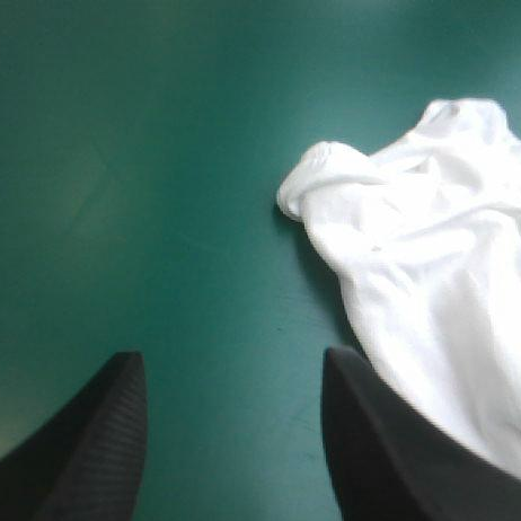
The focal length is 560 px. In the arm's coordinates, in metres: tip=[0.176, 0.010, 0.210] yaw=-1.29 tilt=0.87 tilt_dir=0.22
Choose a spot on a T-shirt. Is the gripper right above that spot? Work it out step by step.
T-shirt: at (460, 282)
Where the gripper would land: (215, 474)
Gap right in the image ≈ 0.127 m
Gap up in the image ≈ 0.088 m
Image right, in the arm's axes = (cos(yaw), sin(yaw)) = (cos(-1.29), sin(-1.29)) = (0.277, -0.961)
Image up, in the arm's axes = (-sin(yaw), cos(yaw)) = (0.961, 0.277)
Move = gap right × image right + gap up × image up = 0.127 × (0.277, -0.961) + 0.088 × (0.961, 0.277) = (0.120, -0.098) m
Goal = tip + move = (0.176, 0.010) + (0.120, -0.098) = (0.296, -0.088) m
Distance to move = √(0.120² + (-0.098)²) = 0.155 m
Lined up (within 0.02 m)? 0.155 ≥ 0.02, so no
